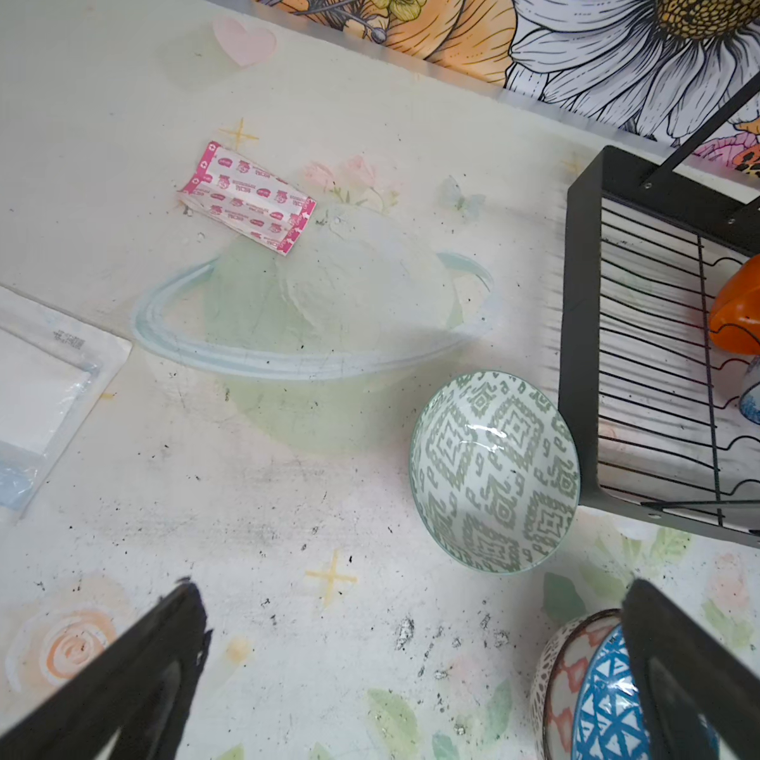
In my own camera frame, to point at the lattice bowl seen at x=557, y=664 I have to go down.
In the pointing direction, the distance still to close between the jaws and the grey-green bowl seen at x=495, y=470 is 194mm.
Relative to the end effector, the lattice bowl seen at x=557, y=664 falls on the right.
The left/right displacement of the grey-green bowl seen at x=495, y=470 relative to the tool tip is 64mm right.
